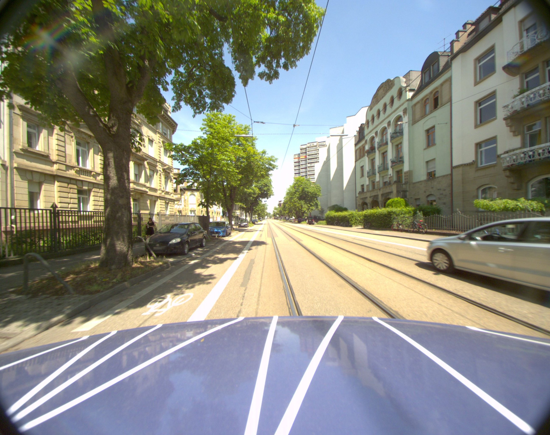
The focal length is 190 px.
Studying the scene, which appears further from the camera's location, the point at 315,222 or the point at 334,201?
the point at 334,201

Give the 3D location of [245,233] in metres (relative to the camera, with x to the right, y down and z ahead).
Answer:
(-3.52, 1.56, 21.96)

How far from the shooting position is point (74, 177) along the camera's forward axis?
14.3 metres

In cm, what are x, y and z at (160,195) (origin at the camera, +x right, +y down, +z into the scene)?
(-1534, -320, 2564)

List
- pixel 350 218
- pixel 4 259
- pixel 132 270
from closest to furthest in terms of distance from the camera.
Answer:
pixel 132 270 → pixel 4 259 → pixel 350 218

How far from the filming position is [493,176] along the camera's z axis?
49.0 ft

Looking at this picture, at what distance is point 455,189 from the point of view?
17.7 m

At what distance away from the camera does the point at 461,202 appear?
17.2 m

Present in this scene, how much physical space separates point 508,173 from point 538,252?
50.1 feet

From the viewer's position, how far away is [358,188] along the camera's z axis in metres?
36.8

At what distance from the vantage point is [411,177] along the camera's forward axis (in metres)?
22.9

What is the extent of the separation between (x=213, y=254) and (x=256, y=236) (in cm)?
759

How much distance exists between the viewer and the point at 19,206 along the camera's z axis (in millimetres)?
11315

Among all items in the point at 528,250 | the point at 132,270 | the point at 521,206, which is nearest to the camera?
the point at 528,250

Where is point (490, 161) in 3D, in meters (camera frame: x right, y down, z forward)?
(19.88, -5.41, 17.89)

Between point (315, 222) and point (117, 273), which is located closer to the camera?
point (117, 273)

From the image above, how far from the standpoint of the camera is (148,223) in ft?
42.1

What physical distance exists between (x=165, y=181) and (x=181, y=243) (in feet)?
78.6

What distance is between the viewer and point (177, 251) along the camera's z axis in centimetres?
818

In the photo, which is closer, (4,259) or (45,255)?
(4,259)

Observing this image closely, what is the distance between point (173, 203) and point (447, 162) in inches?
1339

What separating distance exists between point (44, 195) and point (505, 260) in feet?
70.7

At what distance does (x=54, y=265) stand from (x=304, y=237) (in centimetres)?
1355
